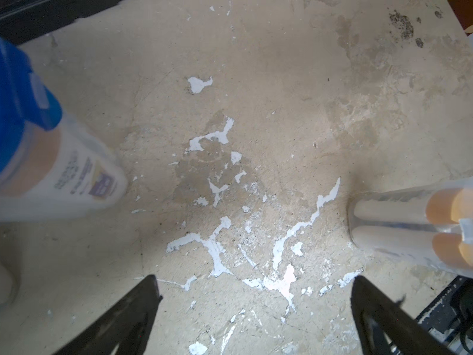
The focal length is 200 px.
**Quick one: depth of the lidded tumbler at pixel 43,166? No need to be exact.**
Around 0.10 m.

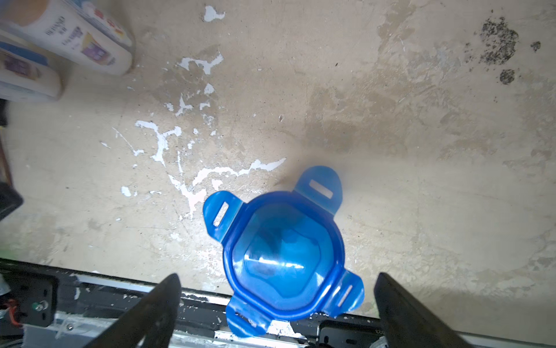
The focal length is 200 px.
**Quick one: depth of the blue clip lid? No need to be exact.**
Around 0.13 m.

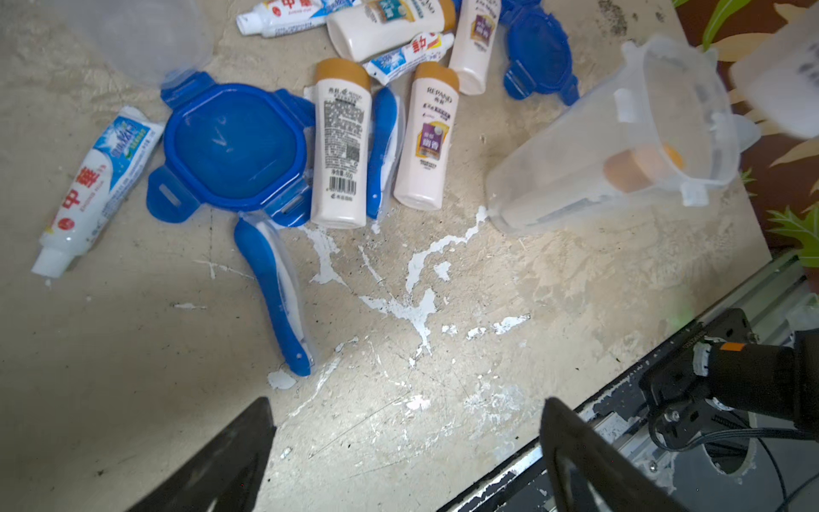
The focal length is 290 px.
**Quick one: depth of the loose bottles at pixel 339,146? No need to be exact.**
Around 0.20 m.

